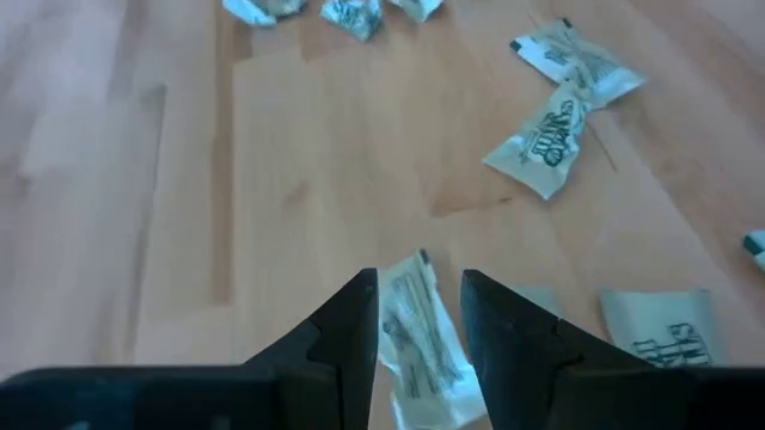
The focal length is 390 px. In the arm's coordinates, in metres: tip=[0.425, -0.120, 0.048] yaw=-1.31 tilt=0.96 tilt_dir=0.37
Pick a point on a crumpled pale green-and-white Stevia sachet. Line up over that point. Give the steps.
Crumpled pale green-and-white Stevia sachet: pixel (421, 348)
Going straight down, the gripper lands at: (428, 323)
Offset right in the image ≈ -0.003 m
Offset up in the image ≈ -0.008 m
Image right, in the arm's axes = (cos(yaw), sin(yaw)) = (cos(-1.31), sin(-1.31)) = (0.258, -0.966)
Image up, in the arm's axes = (-sin(yaw), cos(yaw)) = (0.966, 0.258)
Move = offset right * image right + offset up * image up = -0.003 * (0.258, -0.966) + (-0.008) * (0.966, 0.258) = (-0.009, 0.001) m
Target = tip + move = (0.425, -0.120) + (-0.009, 0.001) = (0.416, -0.119) m
Distance to move = sqrt((-0.009)^2 + 0.001^2) = 0.009 m
Lined up already (within 0.02 m)? 0.009 < 0.02, so yes
